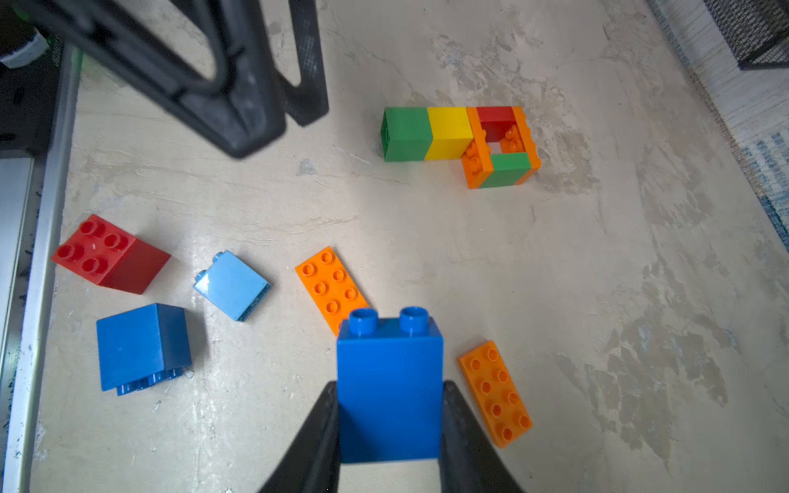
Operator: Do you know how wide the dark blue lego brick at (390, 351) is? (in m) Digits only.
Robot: 0.033
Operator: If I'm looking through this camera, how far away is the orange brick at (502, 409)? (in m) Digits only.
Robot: 0.208
